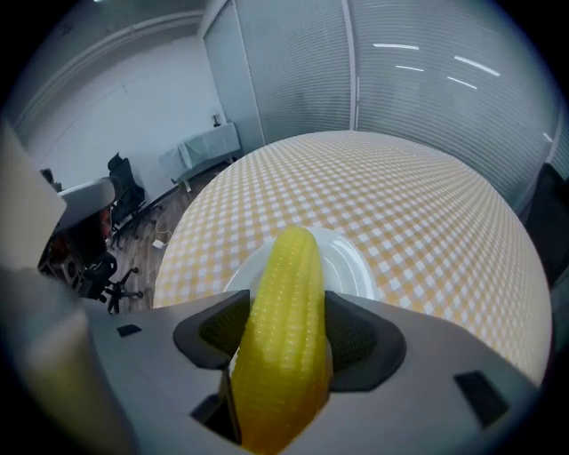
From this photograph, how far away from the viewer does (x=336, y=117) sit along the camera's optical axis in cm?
72.5

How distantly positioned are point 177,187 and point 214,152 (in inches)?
40.03

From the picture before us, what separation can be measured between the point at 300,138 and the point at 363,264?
1.705 ft

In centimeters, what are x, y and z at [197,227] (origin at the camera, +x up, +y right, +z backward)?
(0.0, -14.2, -19.4)

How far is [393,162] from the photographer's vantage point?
0.868 ft

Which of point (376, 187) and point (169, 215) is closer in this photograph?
point (376, 187)

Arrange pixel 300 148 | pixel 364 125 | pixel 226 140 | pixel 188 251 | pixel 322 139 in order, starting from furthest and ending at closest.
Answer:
pixel 226 140, pixel 364 125, pixel 322 139, pixel 300 148, pixel 188 251

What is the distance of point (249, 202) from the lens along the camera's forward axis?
8.50 inches

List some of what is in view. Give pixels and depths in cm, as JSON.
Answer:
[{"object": "yellow corn cob", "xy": [283, 330], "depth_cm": 7.1}, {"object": "white plate", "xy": [351, 262], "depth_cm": 11.4}]

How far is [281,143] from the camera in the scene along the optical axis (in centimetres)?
44.1

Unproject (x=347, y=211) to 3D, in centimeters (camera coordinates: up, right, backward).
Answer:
(2.2, 8.2, -17.3)

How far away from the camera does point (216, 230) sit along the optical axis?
18.1cm

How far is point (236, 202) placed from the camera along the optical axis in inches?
8.74

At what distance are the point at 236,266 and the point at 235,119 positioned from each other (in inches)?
90.86

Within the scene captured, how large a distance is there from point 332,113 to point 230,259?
1.06m

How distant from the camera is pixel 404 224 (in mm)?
144

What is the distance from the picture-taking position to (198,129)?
5.705 ft

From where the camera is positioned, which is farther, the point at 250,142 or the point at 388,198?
the point at 250,142
